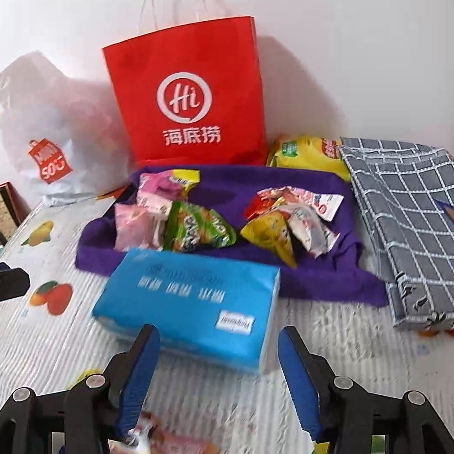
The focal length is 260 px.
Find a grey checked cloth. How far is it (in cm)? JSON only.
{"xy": [403, 184], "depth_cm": 32.3}
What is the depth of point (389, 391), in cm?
17.9
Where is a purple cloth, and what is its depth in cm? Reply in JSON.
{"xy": [332, 276], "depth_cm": 23.4}
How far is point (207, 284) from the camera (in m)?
0.214
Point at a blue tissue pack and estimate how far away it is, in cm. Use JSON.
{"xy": [211, 309], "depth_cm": 19.9}
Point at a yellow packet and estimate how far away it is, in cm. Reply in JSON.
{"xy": [268, 230], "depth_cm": 25.4}
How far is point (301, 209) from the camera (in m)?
0.279
